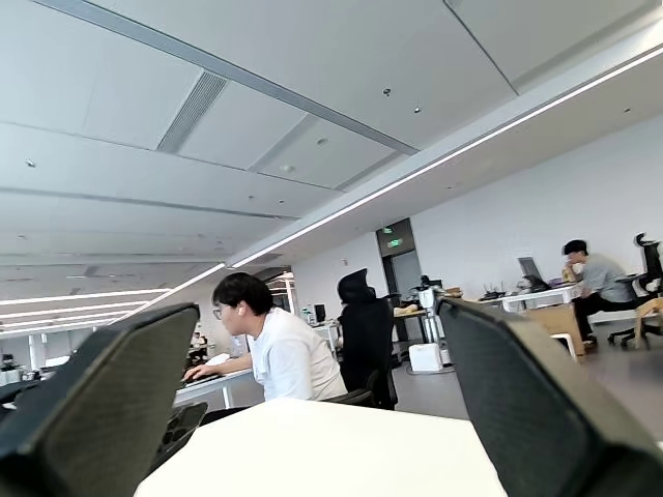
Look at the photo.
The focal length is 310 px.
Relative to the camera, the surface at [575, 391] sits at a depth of 6cm.
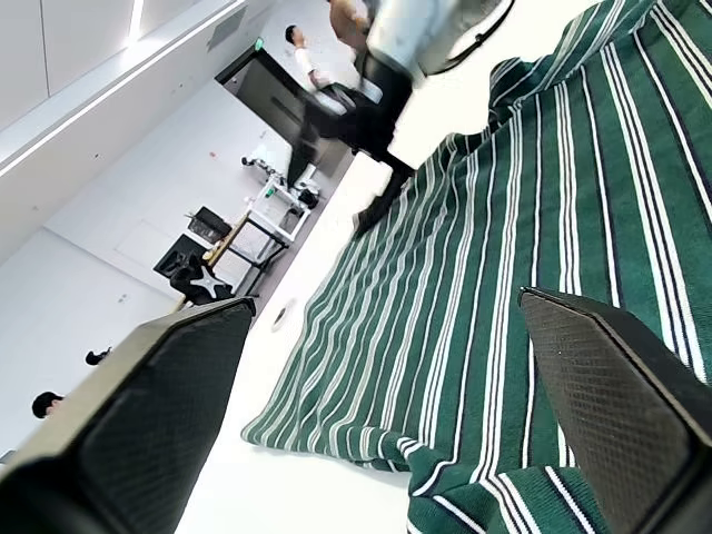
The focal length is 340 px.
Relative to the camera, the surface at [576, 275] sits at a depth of 18cm.
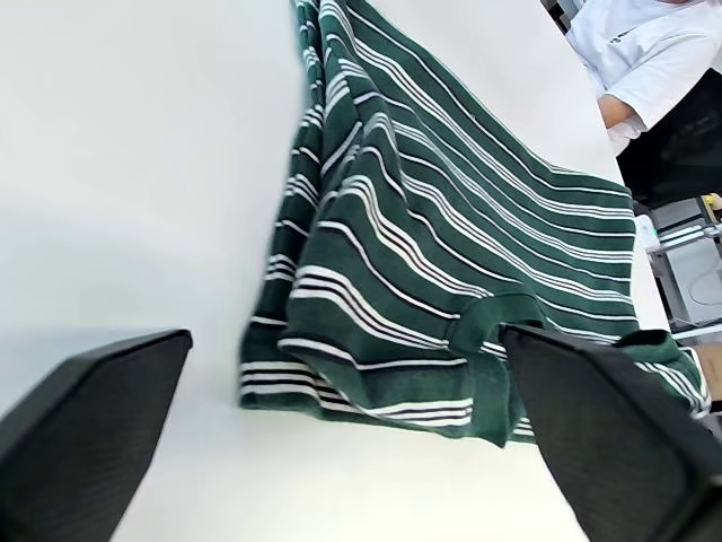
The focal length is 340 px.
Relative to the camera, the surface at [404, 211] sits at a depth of 17cm.
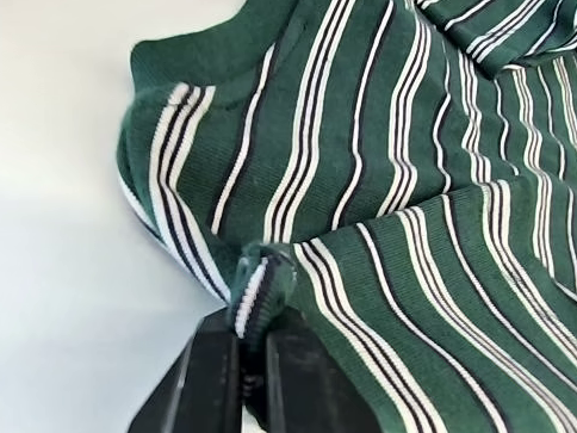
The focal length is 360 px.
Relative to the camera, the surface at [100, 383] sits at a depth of 8cm.
